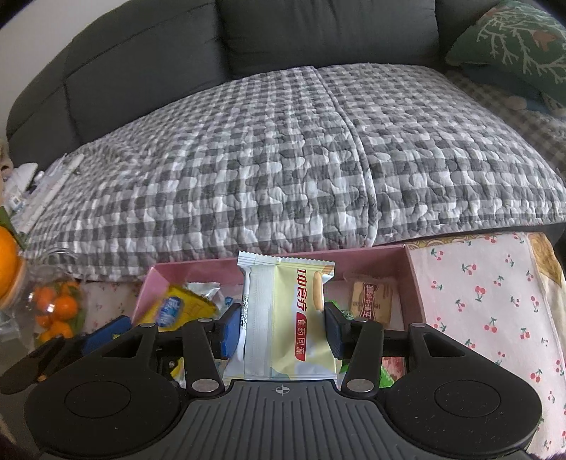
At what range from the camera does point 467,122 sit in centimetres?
27.4

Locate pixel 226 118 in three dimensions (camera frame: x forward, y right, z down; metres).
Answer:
(0.390, -0.094, -0.205)

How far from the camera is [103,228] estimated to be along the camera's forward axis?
29.0cm

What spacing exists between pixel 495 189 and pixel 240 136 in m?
0.32

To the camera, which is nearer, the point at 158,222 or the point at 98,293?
the point at 158,222

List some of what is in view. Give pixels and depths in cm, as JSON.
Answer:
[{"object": "upright pale-yellow-and-white biscuit wrapper", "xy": [286, 315], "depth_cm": 12.9}]

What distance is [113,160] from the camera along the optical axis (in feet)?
1.40

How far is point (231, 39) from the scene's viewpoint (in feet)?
1.66

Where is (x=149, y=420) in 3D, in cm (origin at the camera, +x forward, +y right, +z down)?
(4.1, -2.8, 3.7)

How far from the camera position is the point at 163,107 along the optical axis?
0.58m

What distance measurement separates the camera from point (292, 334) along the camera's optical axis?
0.12 metres

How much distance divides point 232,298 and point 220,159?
0.16 metres

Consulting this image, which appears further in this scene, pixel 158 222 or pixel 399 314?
pixel 158 222

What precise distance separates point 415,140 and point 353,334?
0.839 feet

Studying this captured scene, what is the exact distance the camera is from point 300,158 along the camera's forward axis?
0.870 ft

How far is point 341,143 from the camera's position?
0.869 feet

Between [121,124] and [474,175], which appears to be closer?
[474,175]
